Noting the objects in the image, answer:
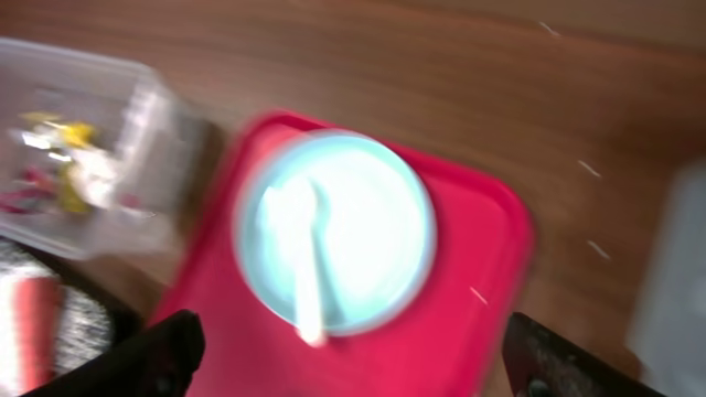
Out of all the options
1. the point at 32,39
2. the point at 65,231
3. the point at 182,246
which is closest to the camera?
the point at 182,246

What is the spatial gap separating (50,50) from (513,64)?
0.463m

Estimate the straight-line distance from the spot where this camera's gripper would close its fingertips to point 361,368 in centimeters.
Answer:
25.7

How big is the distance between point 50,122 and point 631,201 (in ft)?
2.171

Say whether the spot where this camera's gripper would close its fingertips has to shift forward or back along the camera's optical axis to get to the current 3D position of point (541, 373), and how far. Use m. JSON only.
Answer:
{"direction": "back", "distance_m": 0.018}

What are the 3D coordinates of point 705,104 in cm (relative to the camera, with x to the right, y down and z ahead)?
(30.3, -7.9, 30.3)

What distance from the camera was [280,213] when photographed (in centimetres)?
36.5

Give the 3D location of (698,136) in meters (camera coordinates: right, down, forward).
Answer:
(0.295, -0.052, 0.299)

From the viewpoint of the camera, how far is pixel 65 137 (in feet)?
1.418

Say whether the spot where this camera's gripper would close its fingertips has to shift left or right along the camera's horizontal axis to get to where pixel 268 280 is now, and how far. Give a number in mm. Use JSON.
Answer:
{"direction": "left", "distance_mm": 79}

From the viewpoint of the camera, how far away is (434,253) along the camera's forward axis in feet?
1.069

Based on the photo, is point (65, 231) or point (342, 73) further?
point (65, 231)

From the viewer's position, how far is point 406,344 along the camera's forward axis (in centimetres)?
31.7

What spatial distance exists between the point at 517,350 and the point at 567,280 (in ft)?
0.853

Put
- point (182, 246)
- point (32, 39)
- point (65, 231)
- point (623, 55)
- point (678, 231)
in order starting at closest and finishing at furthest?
point (678, 231)
point (623, 55)
point (182, 246)
point (65, 231)
point (32, 39)

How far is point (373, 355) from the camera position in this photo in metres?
0.322

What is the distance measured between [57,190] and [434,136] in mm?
431

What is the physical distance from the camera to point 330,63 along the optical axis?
1.286ft

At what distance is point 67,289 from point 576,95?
57.8cm

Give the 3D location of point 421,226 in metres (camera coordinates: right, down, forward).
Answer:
(0.065, 0.026, 0.322)

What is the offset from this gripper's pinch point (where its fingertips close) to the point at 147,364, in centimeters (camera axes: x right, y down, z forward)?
(-4.0, -0.2, -2.4)

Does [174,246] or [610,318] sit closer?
[610,318]

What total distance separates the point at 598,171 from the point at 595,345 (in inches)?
5.76

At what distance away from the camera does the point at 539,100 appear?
334 mm

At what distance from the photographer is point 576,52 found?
1.099ft

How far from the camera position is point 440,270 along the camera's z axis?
322 mm

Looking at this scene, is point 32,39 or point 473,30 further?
point 32,39
